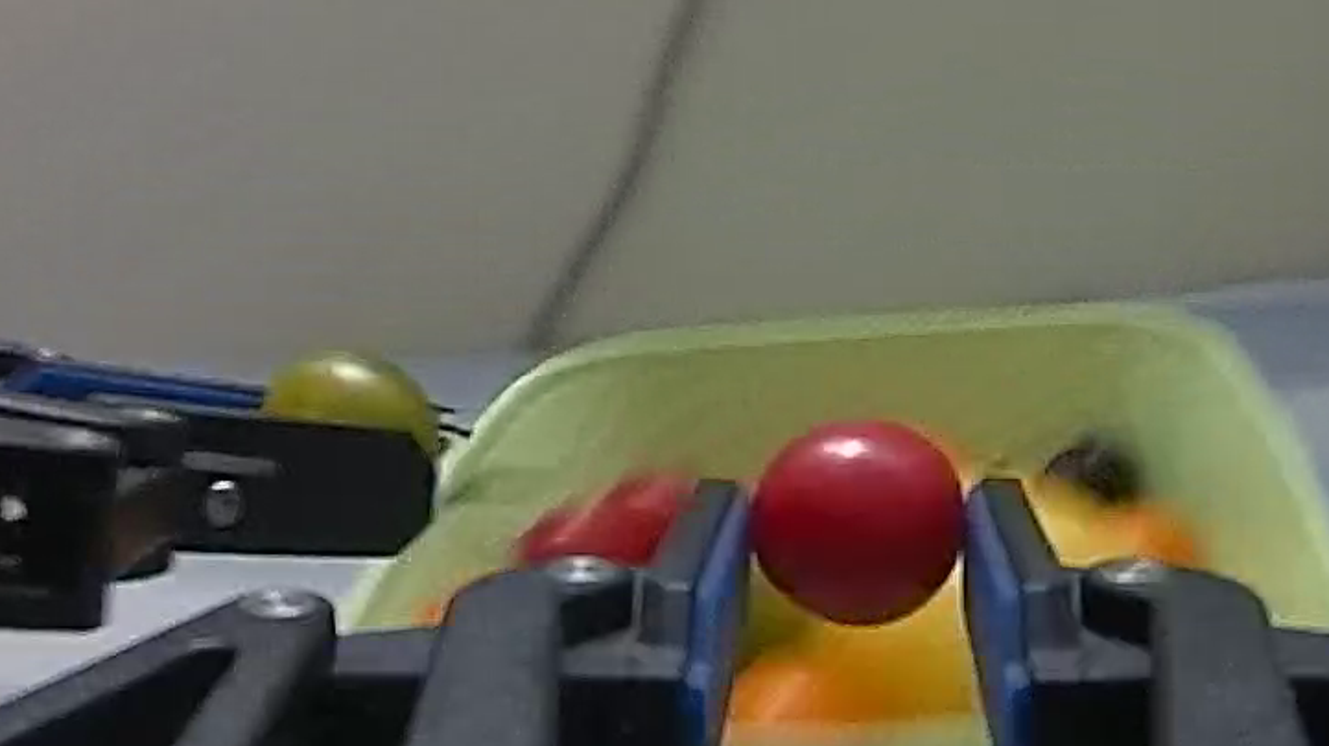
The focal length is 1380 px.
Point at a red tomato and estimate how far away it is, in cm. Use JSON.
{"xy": [858, 518], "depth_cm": 13.8}
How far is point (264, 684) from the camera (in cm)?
7.6
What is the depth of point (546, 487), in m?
0.317
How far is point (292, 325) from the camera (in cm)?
54.0
